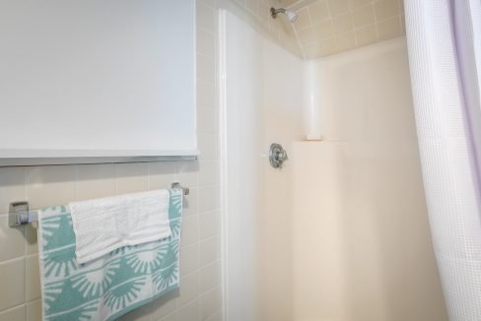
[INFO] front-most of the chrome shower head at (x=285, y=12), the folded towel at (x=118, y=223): folded towel
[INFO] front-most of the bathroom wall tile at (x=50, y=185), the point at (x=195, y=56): bathroom wall tile at (x=50, y=185)
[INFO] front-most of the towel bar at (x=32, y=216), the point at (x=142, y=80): towel bar at (x=32, y=216)
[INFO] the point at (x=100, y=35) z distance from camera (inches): 31
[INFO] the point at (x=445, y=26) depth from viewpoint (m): 0.77
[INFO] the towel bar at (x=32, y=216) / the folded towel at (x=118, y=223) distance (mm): 202
